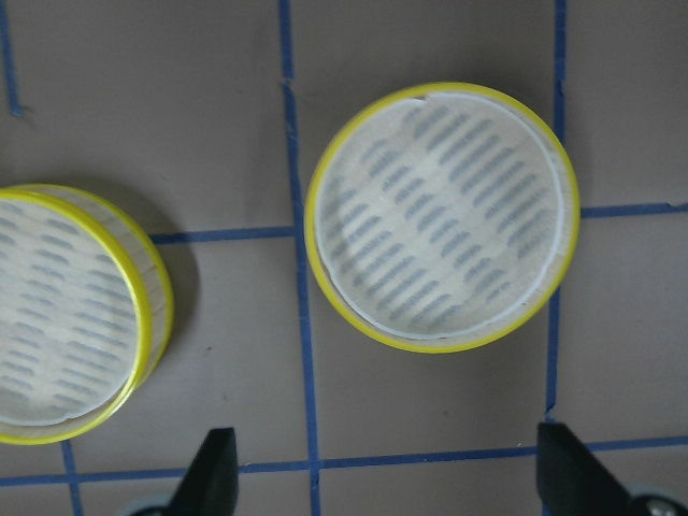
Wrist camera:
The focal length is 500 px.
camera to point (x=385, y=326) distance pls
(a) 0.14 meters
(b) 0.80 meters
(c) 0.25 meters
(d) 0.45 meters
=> (d) 0.45 meters
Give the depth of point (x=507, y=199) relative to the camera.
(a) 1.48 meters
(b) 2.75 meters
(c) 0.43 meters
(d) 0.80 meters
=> (c) 0.43 meters
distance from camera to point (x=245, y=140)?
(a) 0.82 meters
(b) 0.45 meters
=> (b) 0.45 meters
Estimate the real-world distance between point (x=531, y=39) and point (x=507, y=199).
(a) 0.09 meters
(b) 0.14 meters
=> (b) 0.14 meters
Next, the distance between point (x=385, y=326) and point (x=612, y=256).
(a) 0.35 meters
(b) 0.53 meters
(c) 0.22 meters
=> (c) 0.22 meters
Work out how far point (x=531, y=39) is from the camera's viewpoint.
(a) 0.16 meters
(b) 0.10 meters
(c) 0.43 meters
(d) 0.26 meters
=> (c) 0.43 meters
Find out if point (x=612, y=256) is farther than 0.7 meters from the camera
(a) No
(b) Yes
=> (a) No
